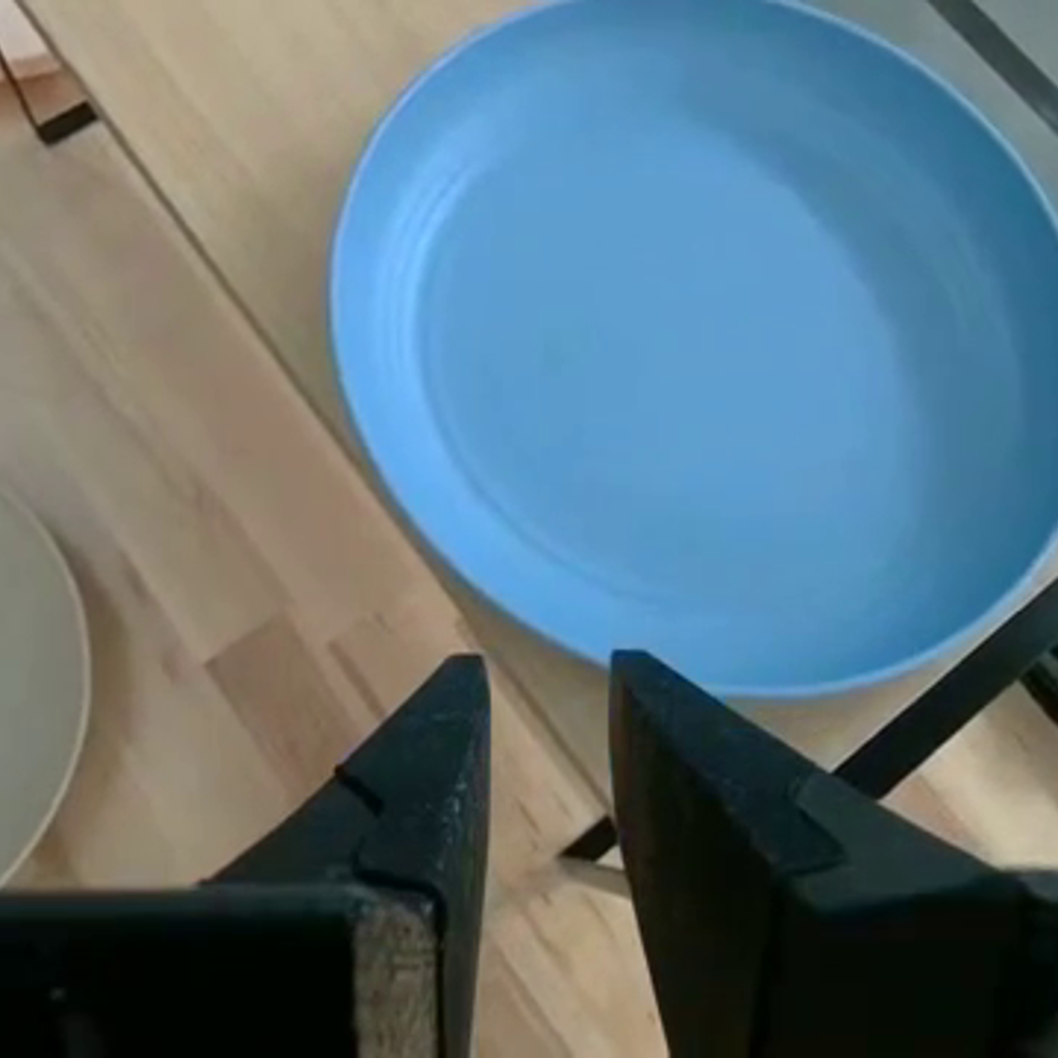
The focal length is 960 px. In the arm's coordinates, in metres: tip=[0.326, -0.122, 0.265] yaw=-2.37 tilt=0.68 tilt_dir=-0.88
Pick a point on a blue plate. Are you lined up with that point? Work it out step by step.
Blue plate: at (715, 333)
Where the gripper would land if lowered straight down: (442, 798)
Error right in the image ≈ 0.064 m
Error up in the image ≈ 0.111 m
Image right, in the arm's axes = (cos(yaw), sin(yaw)) = (cos(-2.37), sin(-2.37)) = (-0.717, -0.697)
Image up, in the arm's axes = (-sin(yaw), cos(yaw)) = (0.697, -0.717)
Move = error right × image right + error up × image up = 0.064 × (-0.717, -0.697) + 0.111 × (0.697, -0.717) = (0.031, -0.124) m
Target = tip + move = (0.326, -0.122) + (0.031, -0.124) = (0.357, -0.246) m
Length of the move = √(0.031² + (-0.124)²) = 0.128 m
Lined up (within 0.02 m)? 0.128 ≥ 0.02, so no
